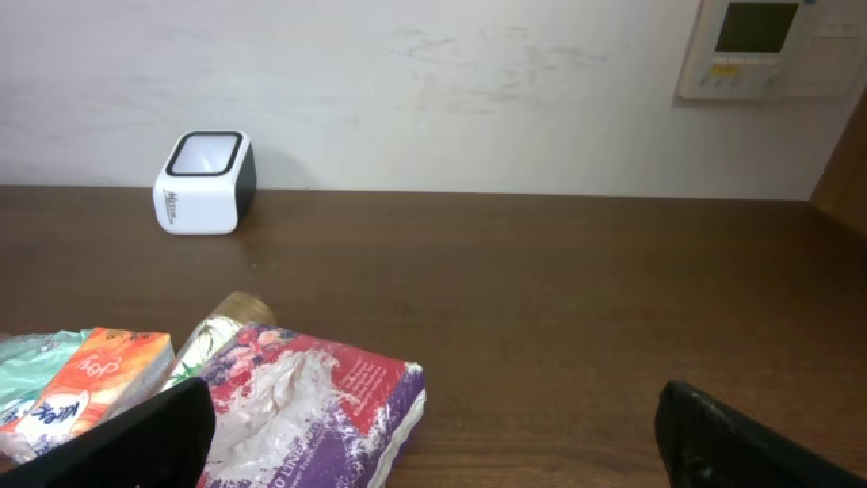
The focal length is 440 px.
<question>Which side edge of the image is the orange packet at 113,373 not close to, left or right?</question>
<answer>Right.</answer>
<question>If the camera swivels sideways, in which direction, left or right, does the orange packet at 113,373 get centred before it is lost?</question>
<answer>Left.</answer>
<question>When packing items in order from the camera's right side to its left side, would the gripper be packed before the teal packet at 37,353?</question>
<answer>Yes.</answer>
